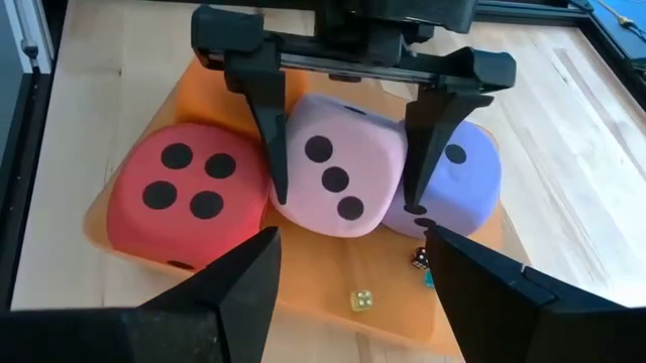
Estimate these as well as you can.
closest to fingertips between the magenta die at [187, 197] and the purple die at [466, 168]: the magenta die
